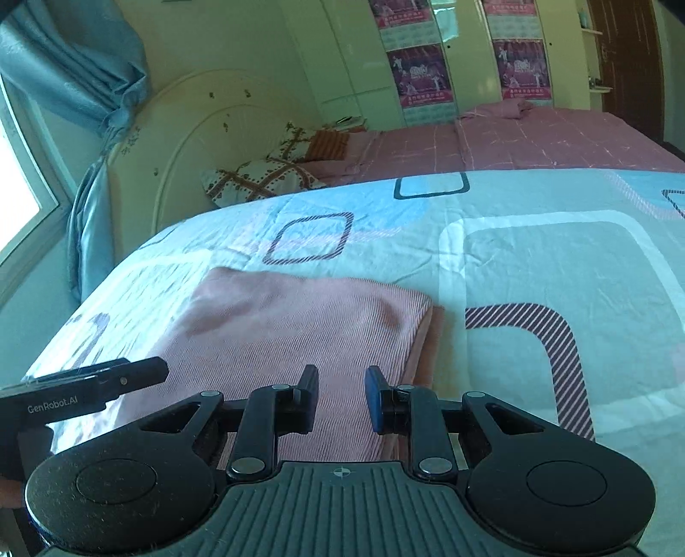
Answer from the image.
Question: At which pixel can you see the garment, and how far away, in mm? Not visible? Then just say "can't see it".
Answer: x=291, y=326, 239 mm

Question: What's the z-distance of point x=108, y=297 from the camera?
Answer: Its depth is about 454 mm.

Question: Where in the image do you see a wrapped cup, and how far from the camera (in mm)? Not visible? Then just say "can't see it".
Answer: can't see it

